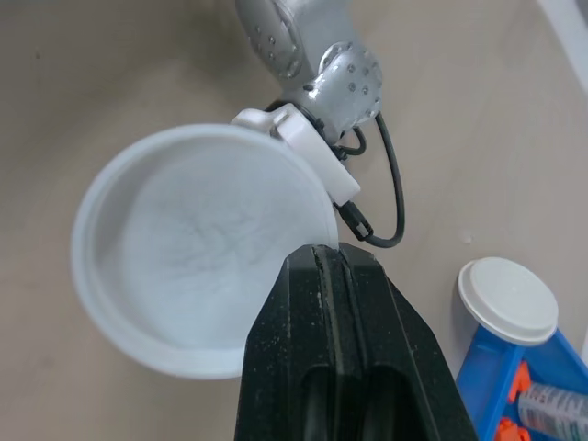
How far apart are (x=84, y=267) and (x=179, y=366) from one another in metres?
0.037

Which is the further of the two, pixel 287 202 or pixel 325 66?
pixel 325 66

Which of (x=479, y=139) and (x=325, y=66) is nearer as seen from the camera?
(x=325, y=66)

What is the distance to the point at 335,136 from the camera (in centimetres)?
21.8

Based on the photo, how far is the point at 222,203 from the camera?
0.356 ft

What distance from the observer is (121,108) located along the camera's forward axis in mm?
232

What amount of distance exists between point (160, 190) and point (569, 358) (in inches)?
18.69

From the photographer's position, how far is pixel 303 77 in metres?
0.215

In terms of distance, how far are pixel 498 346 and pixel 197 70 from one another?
393 millimetres

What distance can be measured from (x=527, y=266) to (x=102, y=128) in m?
0.523

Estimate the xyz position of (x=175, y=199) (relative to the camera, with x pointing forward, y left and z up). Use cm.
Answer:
(10.4, 3.5, 0.6)

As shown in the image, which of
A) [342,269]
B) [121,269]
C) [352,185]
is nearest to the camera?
[342,269]

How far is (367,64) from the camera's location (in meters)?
0.218

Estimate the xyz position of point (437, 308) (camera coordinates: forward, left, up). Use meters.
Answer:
(0.393, -0.155, -0.095)

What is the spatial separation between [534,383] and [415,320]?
488 mm

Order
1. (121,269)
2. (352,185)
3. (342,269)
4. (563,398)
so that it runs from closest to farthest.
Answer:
(342,269) → (121,269) → (352,185) → (563,398)

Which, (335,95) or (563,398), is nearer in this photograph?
(335,95)

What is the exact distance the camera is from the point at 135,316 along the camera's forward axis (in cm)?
10.0

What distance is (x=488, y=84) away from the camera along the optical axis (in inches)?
17.55

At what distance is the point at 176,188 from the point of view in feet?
0.339

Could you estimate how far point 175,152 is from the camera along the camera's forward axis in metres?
0.096

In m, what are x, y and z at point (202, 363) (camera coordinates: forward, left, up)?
(0.103, 0.027, -0.041)

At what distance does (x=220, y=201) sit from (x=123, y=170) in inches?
1.12
